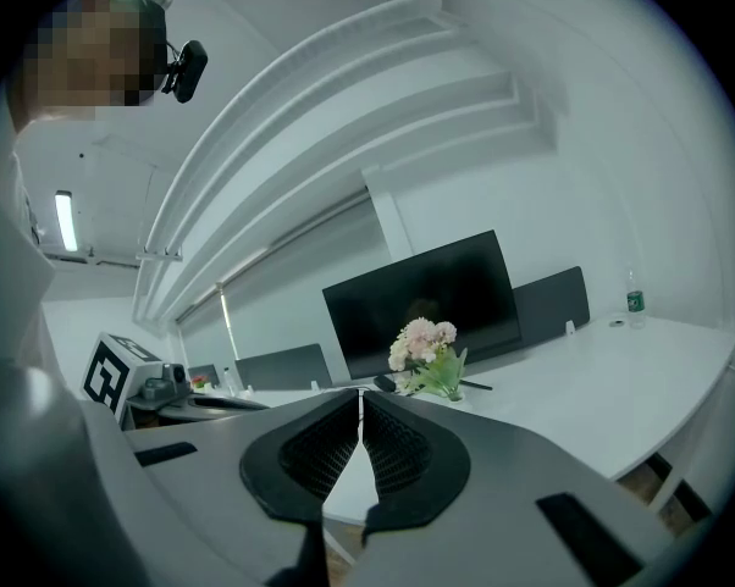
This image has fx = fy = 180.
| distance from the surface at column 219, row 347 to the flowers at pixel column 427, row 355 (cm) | 221.2 |
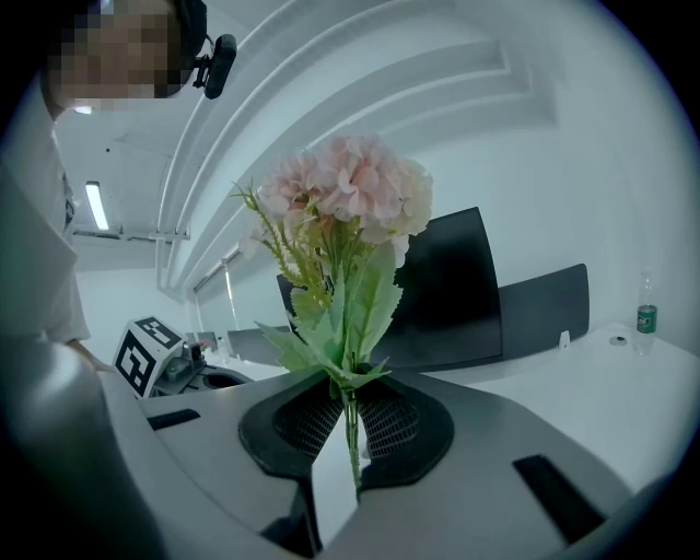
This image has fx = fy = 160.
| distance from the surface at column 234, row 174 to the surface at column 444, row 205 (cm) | 127.2 |
